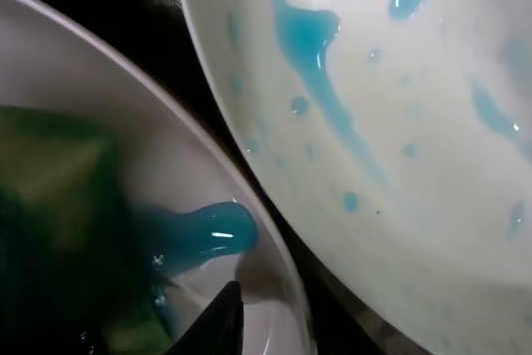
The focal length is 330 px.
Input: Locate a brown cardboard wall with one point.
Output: Not found.
